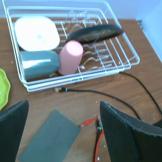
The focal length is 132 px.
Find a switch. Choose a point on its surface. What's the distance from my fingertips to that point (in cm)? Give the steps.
Where the fingertips would meet: at (63, 103), depth ≈ 14.8 cm
Switch: at (50, 138), depth ≈ 36.1 cm
Ahead = object depth - fingertip depth = 36.1 - 14.8 = 21.3 cm
Right of the fingertips ≈ -4.9 cm
Down from the fingertips ≈ 13.1 cm
Distance = sqrt(ahead^2 + right^2 + down^2) = sqrt(21.3^2 + (-4.9)^2 + 13.1^2) = 25.5 cm
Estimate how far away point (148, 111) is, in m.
0.525
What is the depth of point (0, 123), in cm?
8.7
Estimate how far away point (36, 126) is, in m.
0.385
